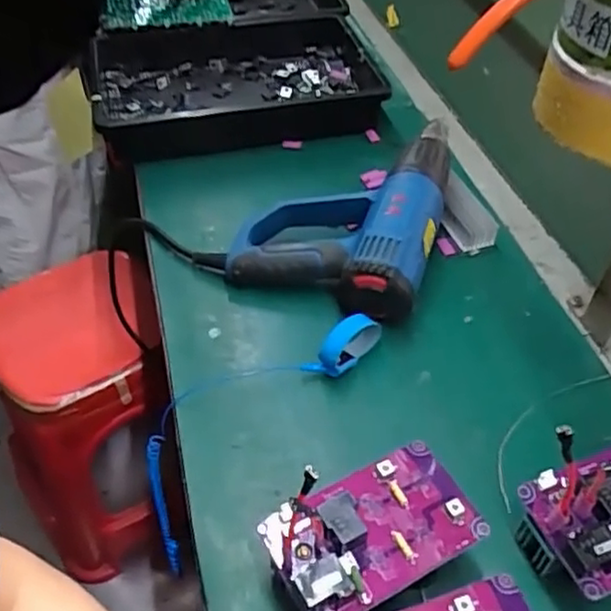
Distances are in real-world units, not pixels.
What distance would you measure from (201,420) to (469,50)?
361mm

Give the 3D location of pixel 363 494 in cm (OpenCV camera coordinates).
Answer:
(4.1, 13.3, 46.7)

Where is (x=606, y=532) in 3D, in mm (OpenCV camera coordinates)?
(197, 149, 436)

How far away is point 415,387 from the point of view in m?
0.600

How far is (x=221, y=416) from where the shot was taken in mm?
570

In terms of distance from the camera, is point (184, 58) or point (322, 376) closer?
point (322, 376)

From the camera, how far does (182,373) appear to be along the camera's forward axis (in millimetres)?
605

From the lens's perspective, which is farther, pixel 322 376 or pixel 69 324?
pixel 69 324

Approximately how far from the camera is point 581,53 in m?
0.400

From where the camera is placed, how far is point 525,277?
688 millimetres

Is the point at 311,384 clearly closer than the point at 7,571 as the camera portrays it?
No

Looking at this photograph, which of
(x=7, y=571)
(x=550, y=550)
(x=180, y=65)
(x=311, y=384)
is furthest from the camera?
(x=180, y=65)

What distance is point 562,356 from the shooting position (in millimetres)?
624

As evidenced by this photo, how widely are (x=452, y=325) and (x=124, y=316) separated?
50.5 centimetres

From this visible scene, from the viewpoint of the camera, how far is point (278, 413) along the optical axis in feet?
1.887

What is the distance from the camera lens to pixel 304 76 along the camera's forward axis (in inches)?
36.06

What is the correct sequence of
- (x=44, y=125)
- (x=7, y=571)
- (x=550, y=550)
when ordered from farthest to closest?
(x=44, y=125) > (x=550, y=550) > (x=7, y=571)

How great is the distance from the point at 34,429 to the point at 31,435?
0.042ft

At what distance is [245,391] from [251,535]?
0.132 meters

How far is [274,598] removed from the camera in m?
0.469

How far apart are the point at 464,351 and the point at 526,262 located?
146 mm

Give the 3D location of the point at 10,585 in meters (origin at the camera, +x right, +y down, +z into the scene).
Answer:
(-0.137, 0.130, 0.307)

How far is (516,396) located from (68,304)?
0.696m
